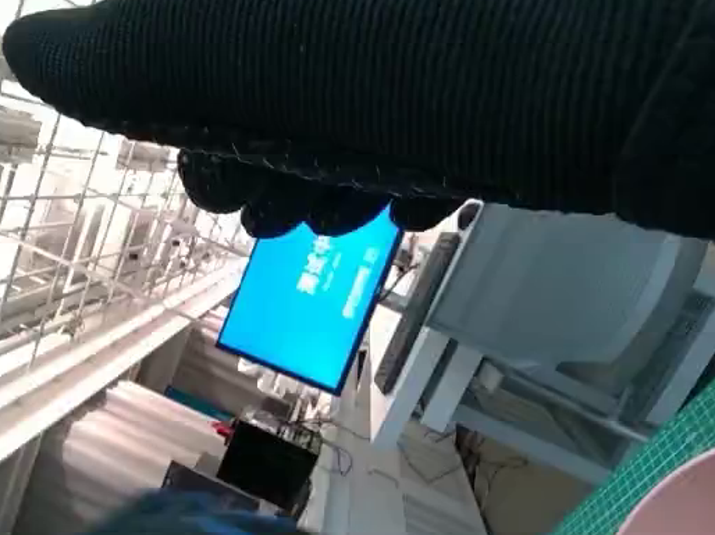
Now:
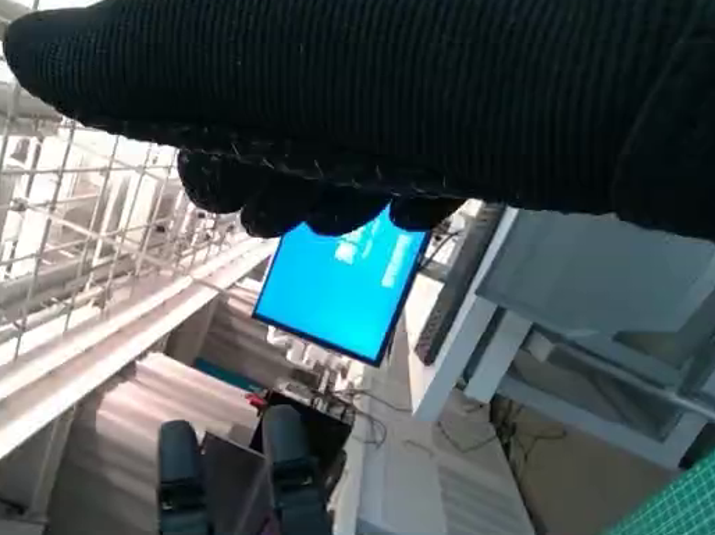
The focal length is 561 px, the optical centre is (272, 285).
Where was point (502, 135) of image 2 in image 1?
on the gripper
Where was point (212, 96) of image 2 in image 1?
on the gripper
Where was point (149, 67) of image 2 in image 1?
on the gripper
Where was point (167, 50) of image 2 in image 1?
on the gripper
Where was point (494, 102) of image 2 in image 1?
on the gripper
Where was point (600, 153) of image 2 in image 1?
on the gripper
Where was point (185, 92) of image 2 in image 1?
on the gripper
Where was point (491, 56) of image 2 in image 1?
on the gripper
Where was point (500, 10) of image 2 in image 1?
on the gripper
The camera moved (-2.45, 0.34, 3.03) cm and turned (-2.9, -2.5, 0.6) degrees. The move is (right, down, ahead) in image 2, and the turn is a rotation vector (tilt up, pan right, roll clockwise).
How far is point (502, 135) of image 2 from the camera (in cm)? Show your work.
Match in image 1: it moves with the camera, so can't triangulate
Estimated depth ≈ 5.5 cm
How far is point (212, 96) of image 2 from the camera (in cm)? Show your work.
Match in image 1: it moves with the camera, so can't triangulate
Estimated depth ≈ 6.5 cm
